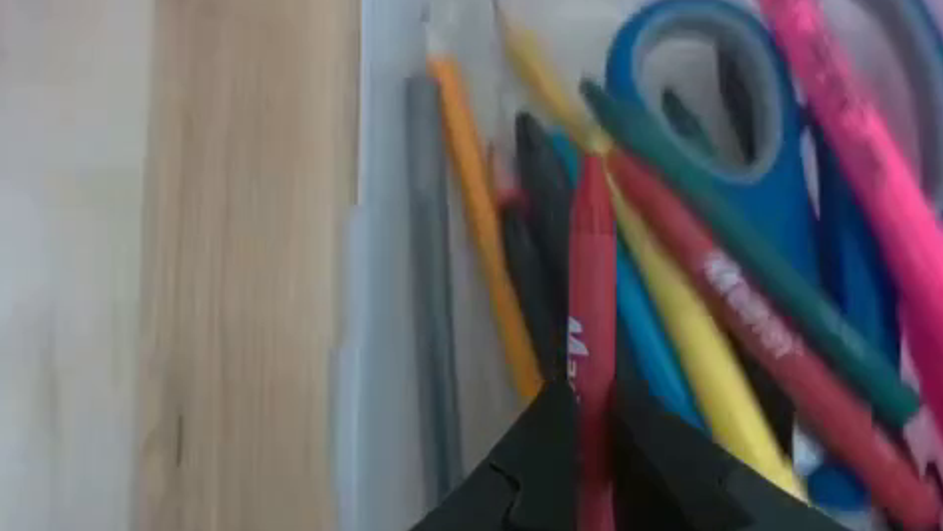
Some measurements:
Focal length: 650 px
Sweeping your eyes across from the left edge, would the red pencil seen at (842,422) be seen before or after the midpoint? after
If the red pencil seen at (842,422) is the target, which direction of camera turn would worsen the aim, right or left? left
